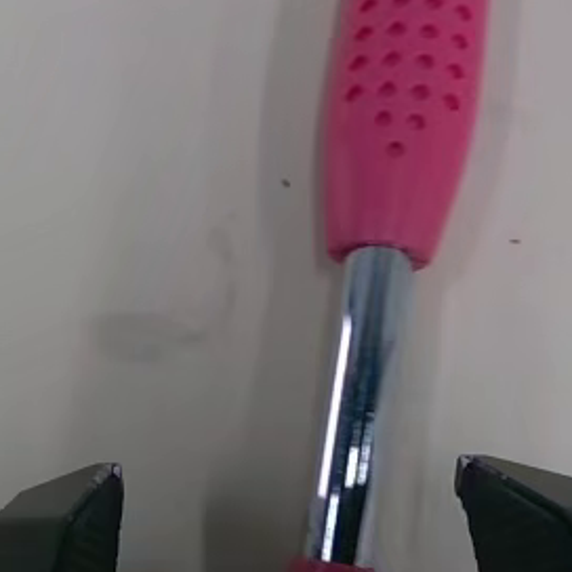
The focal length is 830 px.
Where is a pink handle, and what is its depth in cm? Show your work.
Position in the image: (404, 76)
Opposite edges: (333, 71), (477, 89)
Span in pixels = sqrt((477 - 333)**2 + (89 - 71)**2) = 145 px
Real span ~ 2.1 cm
Distance = focal length * real span / span in pixels = 830 * 2.1 / 145 = 12.0 cm
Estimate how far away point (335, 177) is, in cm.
11.8
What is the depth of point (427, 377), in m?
0.117
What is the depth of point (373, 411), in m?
0.112
